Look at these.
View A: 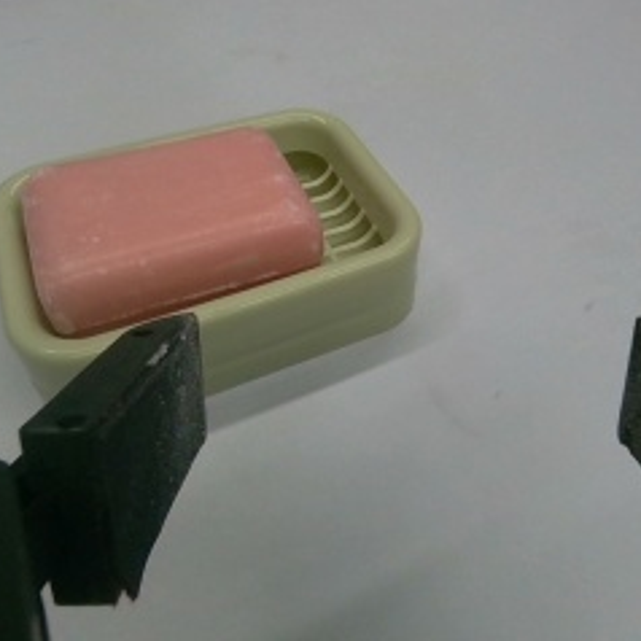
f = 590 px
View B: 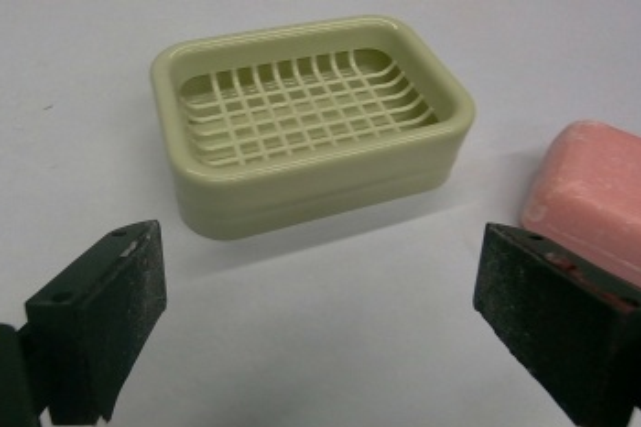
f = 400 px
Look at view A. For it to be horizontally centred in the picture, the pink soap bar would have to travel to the right.
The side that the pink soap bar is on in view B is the right.
